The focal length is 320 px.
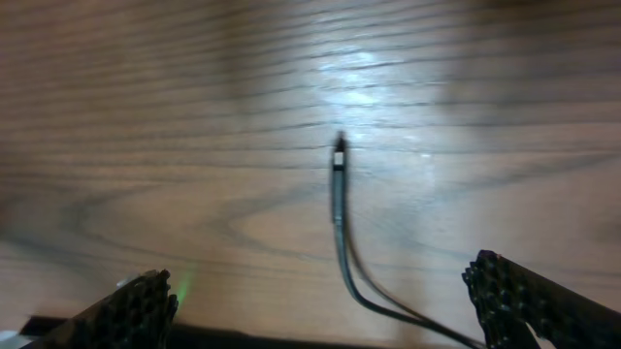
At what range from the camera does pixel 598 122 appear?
103 mm

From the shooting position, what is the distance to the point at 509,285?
7.8cm

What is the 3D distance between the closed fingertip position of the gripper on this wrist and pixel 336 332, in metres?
0.188

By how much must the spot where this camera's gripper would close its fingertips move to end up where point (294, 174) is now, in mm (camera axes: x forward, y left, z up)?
(49, 6, 34)

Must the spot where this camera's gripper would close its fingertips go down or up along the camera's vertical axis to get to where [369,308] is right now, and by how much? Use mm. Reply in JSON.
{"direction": "down", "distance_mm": 60}

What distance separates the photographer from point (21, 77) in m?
0.132

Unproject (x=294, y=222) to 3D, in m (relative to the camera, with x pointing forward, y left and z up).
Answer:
(0.168, 0.007, -0.026)

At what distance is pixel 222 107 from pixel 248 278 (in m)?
0.138

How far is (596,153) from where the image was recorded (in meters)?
0.111

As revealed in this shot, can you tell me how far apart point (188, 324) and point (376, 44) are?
1.018ft

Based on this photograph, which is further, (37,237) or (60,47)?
(37,237)

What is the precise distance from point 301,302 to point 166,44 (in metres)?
0.190

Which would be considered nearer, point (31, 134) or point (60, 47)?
point (60, 47)

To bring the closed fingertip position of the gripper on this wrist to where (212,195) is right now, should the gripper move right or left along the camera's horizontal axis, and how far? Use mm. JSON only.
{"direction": "left", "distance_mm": 49}

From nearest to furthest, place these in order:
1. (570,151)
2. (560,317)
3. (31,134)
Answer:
(560,317)
(570,151)
(31,134)

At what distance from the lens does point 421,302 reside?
0.661ft

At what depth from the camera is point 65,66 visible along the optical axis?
0.409ft

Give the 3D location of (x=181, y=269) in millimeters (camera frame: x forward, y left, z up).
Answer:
(227, 91, -70)

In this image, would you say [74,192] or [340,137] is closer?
[340,137]

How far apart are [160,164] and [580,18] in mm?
167

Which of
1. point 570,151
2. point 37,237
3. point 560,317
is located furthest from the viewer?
point 37,237

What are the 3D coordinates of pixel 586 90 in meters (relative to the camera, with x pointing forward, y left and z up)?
(0.097, -0.087, 0.026)

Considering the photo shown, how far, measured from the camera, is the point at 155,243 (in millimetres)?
209

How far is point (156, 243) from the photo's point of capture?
0.209 m

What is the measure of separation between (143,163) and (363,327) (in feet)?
0.636

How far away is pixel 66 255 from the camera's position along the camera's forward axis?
0.247 meters

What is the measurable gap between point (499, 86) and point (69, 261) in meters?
0.313
